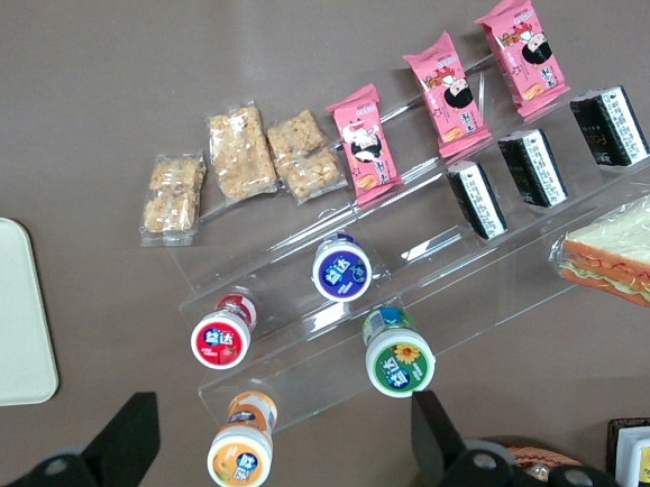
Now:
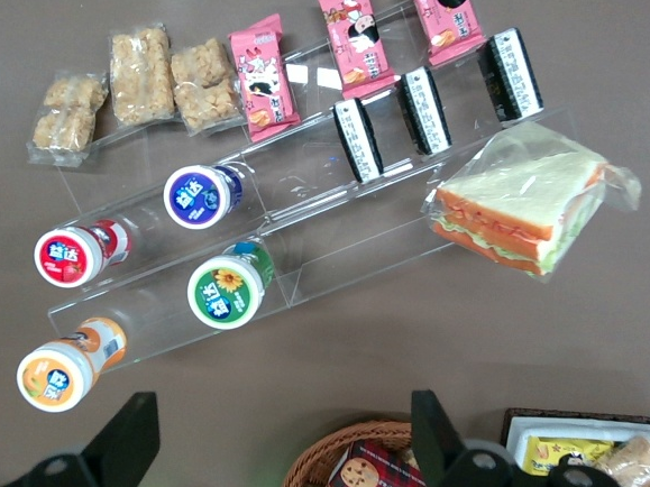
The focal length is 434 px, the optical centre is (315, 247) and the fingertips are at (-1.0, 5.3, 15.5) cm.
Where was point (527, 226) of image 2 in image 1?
out of view
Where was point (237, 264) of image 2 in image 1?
[413, 337]
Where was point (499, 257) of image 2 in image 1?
[646, 302]
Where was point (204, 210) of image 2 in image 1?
[353, 284]
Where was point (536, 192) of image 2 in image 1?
out of view
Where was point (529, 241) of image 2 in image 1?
out of view
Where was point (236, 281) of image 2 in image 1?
[414, 353]
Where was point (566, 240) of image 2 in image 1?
out of view
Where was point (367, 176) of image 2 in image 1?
[493, 233]
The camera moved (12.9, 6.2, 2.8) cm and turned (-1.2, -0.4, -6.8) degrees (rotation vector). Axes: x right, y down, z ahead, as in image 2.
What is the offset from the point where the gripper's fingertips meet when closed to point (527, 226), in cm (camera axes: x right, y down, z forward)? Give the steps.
Match in image 1: out of view, so can't triangulate
Depth by eye ≈ 28.3 cm
Right of the camera = (x − centre x) × depth ÷ focal length = (527 − 315) × 28.3 ÷ 434 = 13.8 cm
Down from the camera = (y − centre y) × depth ÷ focal length = (226 − 247) × 28.3 ÷ 434 = -1.4 cm
From the fingertips = (right, down, depth) − fingertips = (13.8, -1.4, 28.3) − (-1.0, 5.3, 15.5) = (14.8, -6.7, 12.8) cm
Between the fingers? no
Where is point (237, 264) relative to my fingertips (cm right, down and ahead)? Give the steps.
Match in image 1: (413, 337)
Lens distortion: small
Without the rotation = (413, 337) rotated by (1.2, 0.4, 6.8) degrees = (405, 339)
Shift in x = 405 − 237 = 168 px
Pixels from centre = 405 − 315 = 90 px
Depth = (focal length × move right − pixels from centre × move ahead) ÷ shift = (434 × 12.9 − 90 × 2.8) ÷ 168 = (5598.6 − 252) ÷ 168 = 5346.6 ÷ 168 = 31.8 cm
Right of the camera = (x − centre x) × depth ÷ focal length = (237 − 315) × 31.8 ÷ 434 = -5.7 cm
Down from the camera = (y − centre y) × depth ÷ focal length = (264 − 247) × 31.8 ÷ 434 = 1.2 cm
From the fingertips = (right, down, depth) − fingertips = (-5.7, 1.2, 31.8) − (-1.0, 5.3, 15.5) = (-4.7, -4.1, 16.3) cm
Between the fingers? no
